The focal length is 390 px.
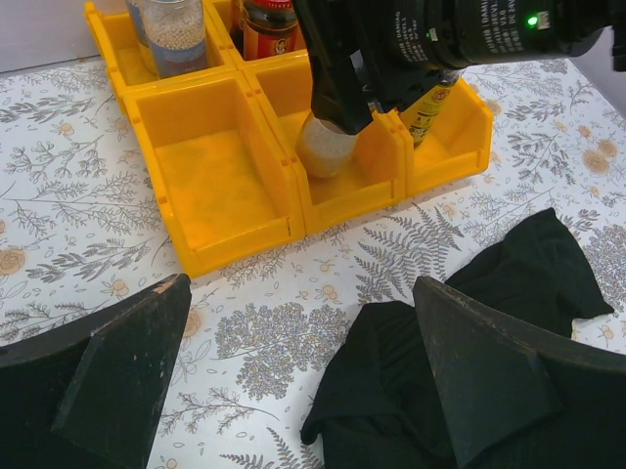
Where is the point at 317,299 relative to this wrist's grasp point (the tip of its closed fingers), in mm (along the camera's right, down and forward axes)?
(13, 44, 236)

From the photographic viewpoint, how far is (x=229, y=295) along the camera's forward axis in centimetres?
37.4

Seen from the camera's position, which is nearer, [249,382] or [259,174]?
[249,382]

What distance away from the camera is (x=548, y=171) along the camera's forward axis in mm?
506

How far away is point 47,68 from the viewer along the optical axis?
461 millimetres

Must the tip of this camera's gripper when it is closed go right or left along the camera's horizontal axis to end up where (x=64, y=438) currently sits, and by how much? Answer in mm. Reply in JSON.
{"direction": "left", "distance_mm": 46}

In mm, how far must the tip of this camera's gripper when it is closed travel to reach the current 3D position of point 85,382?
83

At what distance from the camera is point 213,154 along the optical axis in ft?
1.427

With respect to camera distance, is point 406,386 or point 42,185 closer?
point 406,386

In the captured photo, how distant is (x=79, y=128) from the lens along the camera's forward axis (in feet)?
1.405

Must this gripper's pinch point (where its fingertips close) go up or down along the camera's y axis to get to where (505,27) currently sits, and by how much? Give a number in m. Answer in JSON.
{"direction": "up", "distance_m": 0.115}

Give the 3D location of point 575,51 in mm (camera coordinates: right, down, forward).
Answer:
(122, -84, 171)

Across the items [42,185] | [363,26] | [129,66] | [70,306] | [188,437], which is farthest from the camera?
[129,66]

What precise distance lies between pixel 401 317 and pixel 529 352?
0.300 m

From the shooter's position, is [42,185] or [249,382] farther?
[42,185]

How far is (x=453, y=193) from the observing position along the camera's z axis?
0.466 m

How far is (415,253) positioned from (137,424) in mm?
361

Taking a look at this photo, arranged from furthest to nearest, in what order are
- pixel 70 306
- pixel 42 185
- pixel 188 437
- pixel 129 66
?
pixel 129 66
pixel 42 185
pixel 70 306
pixel 188 437

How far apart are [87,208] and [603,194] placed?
2.062 ft

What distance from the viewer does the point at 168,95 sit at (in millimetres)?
370

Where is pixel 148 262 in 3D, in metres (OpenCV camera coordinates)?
(-0.154, 0.024, 0.375)

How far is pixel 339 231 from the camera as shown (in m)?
0.422

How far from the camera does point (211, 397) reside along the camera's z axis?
1.093 feet

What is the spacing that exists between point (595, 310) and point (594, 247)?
0.089 metres

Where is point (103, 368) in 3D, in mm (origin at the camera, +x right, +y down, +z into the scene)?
(-47, 30, 88)

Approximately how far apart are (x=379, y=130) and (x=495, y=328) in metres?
0.341

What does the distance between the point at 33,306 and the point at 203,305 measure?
5.94 inches
